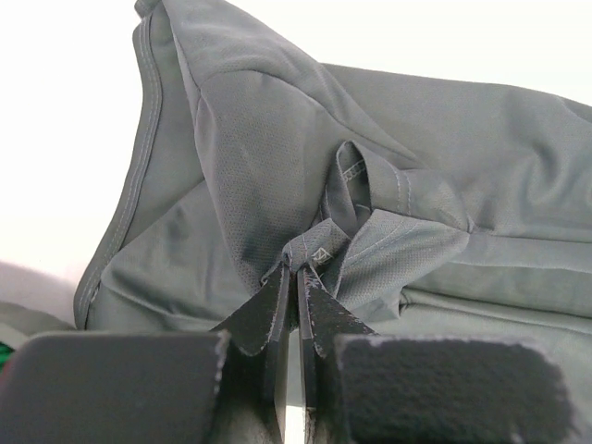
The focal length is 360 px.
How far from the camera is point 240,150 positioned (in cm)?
17.3

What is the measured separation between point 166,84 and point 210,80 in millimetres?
52

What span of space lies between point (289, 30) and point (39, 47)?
157 mm

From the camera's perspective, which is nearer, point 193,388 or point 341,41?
point 193,388

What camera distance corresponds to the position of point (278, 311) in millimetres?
92

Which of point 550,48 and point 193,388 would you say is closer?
point 193,388

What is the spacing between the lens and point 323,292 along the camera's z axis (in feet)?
0.34

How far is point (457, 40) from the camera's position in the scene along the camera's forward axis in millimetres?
234

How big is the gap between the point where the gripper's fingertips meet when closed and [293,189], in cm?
5.0

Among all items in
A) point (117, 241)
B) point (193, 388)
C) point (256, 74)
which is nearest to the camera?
point (193, 388)

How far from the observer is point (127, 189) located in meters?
0.23

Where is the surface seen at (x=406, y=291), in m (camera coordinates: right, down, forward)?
(0.070, 0.041, 0.229)

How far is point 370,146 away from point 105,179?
168mm

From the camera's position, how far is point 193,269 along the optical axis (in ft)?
0.71

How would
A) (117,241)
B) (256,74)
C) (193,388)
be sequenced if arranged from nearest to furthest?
(193,388), (256,74), (117,241)

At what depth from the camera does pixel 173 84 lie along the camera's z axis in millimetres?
222

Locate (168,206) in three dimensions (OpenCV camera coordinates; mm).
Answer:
(-81, -13, 229)

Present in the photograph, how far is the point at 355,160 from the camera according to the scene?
215 mm

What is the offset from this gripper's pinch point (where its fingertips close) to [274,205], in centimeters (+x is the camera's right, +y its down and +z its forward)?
(-0.9, -2.7, 2.7)

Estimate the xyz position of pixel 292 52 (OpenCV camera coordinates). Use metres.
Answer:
(-0.002, -0.099, 0.205)

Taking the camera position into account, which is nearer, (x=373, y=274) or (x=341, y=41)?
(x=373, y=274)

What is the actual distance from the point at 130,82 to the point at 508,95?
0.799 feet

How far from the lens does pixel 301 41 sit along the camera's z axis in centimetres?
23.0

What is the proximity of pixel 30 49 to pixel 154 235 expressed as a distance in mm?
141

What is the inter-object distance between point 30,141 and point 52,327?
0.384 feet

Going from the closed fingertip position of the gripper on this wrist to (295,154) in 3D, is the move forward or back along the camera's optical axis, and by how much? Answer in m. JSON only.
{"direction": "forward", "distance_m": 0.038}

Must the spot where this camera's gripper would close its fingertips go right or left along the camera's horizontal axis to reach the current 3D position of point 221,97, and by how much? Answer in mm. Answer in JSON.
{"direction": "left", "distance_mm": 36}
